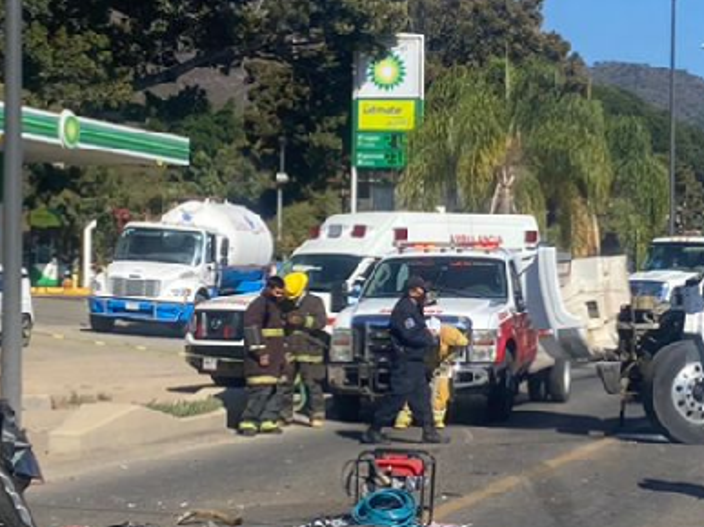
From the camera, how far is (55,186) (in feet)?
184

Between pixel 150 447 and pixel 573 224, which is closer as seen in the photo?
pixel 150 447

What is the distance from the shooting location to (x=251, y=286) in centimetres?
3995

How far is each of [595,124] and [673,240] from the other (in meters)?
16.0

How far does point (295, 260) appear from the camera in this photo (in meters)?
32.6

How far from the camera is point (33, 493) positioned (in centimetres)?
1483

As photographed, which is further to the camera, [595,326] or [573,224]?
[573,224]

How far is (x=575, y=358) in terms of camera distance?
25603 mm

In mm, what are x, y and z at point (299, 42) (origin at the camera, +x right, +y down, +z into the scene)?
(-1803, -7468, 64927)

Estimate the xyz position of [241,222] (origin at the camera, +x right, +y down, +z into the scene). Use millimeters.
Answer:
(-2478, -908, 42450)

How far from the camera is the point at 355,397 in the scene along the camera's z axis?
21.7 meters

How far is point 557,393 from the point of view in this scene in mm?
25582

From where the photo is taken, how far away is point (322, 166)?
2922 inches

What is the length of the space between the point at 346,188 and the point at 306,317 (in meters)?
57.9

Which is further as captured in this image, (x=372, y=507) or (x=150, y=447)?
(x=150, y=447)

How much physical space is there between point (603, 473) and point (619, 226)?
143 ft

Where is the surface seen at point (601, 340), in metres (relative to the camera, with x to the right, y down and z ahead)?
(4.27, 1.34, 32.90)

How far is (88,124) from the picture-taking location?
162 ft

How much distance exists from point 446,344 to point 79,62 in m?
39.1

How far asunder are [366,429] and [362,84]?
41706mm

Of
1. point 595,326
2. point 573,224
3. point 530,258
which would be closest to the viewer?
point 530,258

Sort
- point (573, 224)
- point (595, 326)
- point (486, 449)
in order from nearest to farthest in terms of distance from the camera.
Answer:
1. point (486, 449)
2. point (595, 326)
3. point (573, 224)

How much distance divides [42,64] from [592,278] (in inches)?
1129
